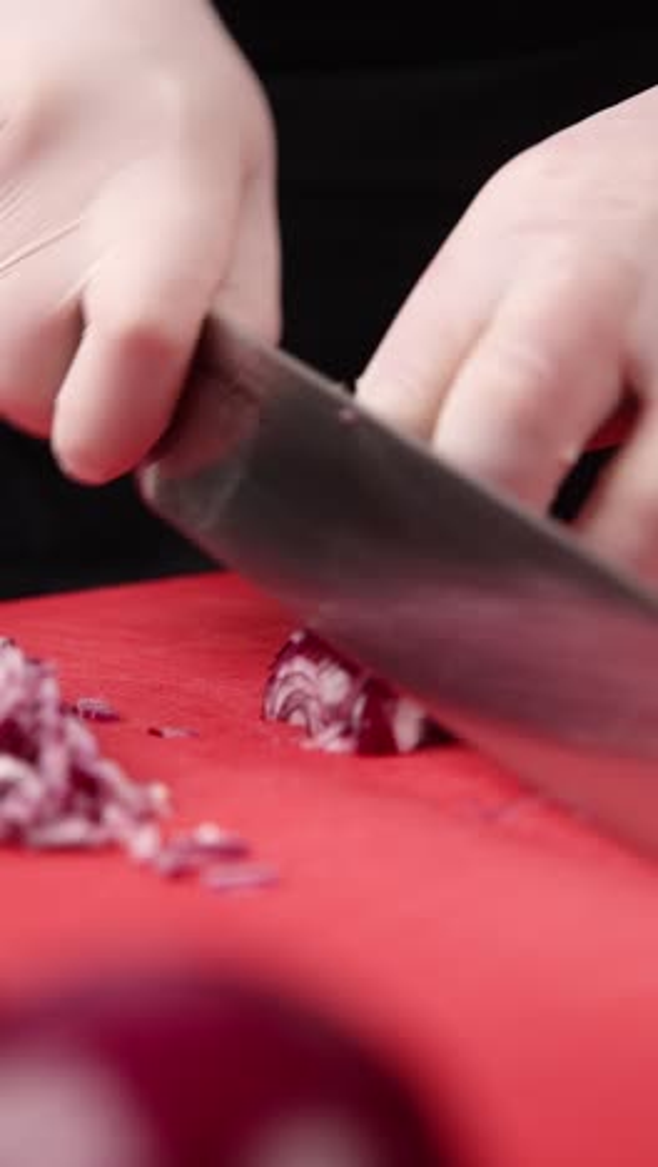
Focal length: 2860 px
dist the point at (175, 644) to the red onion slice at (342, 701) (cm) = 9
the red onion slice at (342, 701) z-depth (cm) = 58
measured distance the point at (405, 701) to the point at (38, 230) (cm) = 13
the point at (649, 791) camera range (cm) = 52
